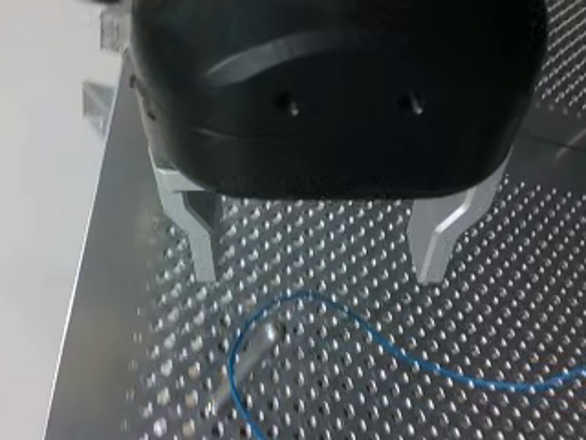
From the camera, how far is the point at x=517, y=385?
Depth: 0.476 meters.
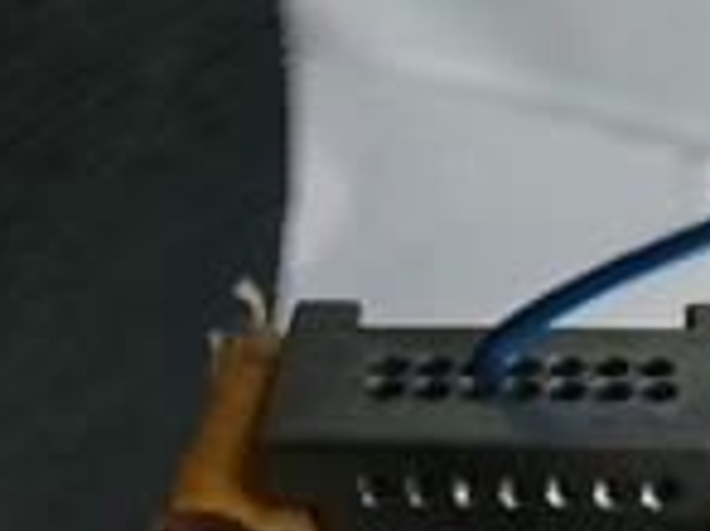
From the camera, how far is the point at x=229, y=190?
Depth: 0.533 meters.
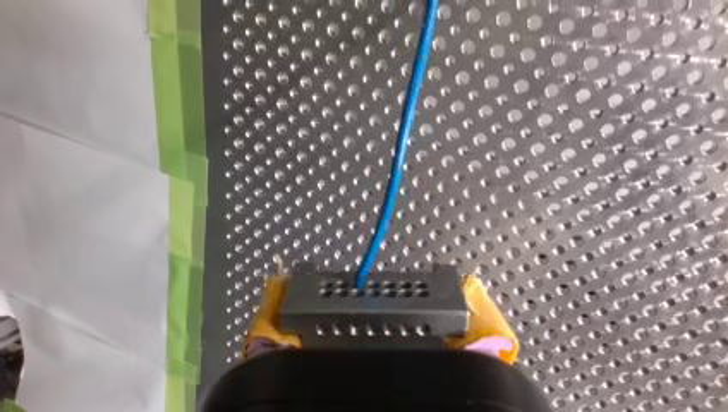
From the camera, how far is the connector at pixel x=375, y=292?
Depth: 0.121 meters.
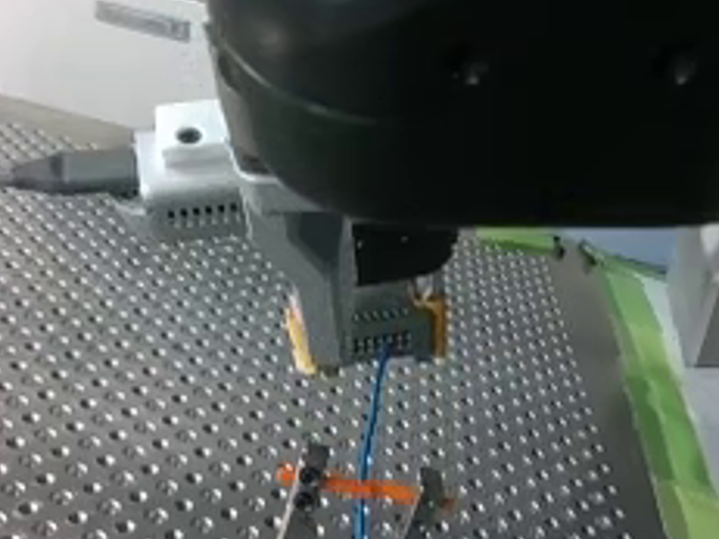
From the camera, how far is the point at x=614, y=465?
Depth: 0.540 meters.
